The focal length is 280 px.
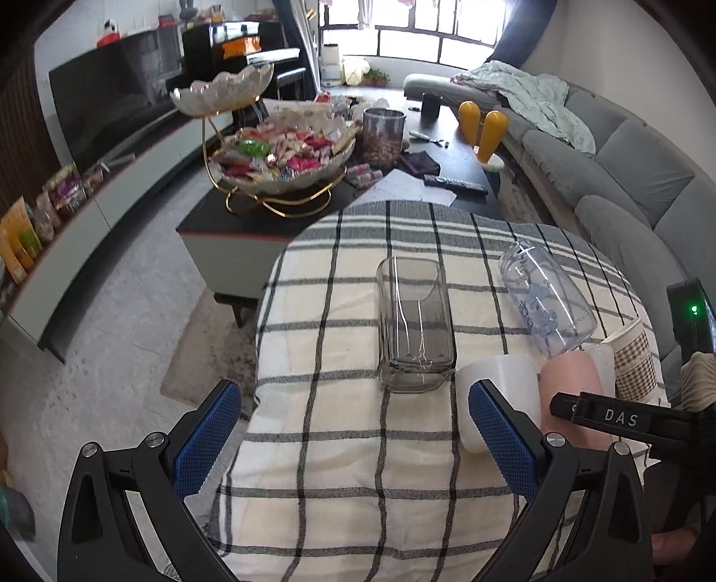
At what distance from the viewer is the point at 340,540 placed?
14.7cm

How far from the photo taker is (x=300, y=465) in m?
0.182

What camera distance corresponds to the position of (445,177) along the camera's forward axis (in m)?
0.602

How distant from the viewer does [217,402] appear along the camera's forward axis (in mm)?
84

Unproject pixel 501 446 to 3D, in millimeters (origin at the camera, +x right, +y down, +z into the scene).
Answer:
(50, 49, 75)

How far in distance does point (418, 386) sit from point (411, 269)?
94 millimetres

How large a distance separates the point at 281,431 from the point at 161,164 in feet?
5.335

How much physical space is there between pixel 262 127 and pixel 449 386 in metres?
0.643

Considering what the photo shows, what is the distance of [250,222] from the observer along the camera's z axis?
48.7cm

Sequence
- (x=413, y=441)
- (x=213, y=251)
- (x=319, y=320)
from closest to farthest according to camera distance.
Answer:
(x=413, y=441) < (x=319, y=320) < (x=213, y=251)

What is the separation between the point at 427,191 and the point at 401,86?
4.206 m

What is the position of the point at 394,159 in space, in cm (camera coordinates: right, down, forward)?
(9.5, -35.3, 59.9)

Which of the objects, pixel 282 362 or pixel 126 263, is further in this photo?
pixel 126 263

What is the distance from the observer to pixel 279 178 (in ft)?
1.374

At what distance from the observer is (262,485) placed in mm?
170

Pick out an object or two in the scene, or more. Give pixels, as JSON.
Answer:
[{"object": "glass tumbler", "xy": [414, 323]}]

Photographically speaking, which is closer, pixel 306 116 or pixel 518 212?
pixel 306 116

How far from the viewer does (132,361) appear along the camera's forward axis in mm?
715
